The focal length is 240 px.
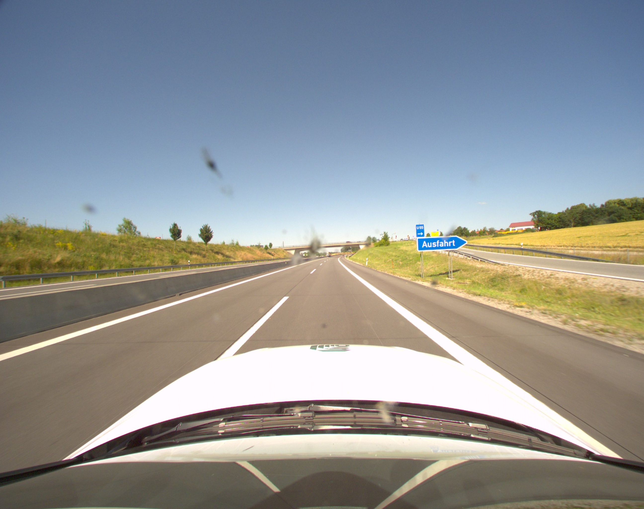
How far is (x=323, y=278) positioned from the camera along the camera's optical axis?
15617 millimetres

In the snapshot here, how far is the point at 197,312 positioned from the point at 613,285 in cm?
1334

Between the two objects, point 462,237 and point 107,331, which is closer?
point 107,331

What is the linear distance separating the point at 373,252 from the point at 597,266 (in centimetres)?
5867

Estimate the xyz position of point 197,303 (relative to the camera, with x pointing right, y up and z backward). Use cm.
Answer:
(-423, -162, -787)

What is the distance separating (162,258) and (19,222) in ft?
46.6

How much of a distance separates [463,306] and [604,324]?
2622mm

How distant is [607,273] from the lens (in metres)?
10.4

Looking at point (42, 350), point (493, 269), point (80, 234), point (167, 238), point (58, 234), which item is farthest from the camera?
point (167, 238)

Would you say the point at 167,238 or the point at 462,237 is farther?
the point at 167,238

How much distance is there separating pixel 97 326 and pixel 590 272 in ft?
59.4

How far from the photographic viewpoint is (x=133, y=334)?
482 centimetres

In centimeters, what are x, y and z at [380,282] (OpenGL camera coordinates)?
(293, -156, -1305)

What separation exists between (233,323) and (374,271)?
17.1 meters

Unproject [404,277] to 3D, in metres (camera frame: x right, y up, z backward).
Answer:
(5.11, -1.56, -15.69)

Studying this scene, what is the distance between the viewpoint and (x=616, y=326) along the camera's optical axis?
196 inches

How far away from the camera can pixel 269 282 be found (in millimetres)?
13559

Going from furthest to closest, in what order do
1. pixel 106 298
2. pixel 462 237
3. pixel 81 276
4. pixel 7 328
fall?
1. pixel 81 276
2. pixel 462 237
3. pixel 106 298
4. pixel 7 328

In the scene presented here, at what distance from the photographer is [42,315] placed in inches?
209

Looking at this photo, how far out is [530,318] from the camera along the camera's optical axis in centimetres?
543

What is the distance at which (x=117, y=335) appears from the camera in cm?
477

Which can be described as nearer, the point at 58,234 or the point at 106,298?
the point at 106,298

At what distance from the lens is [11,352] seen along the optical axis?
398 centimetres
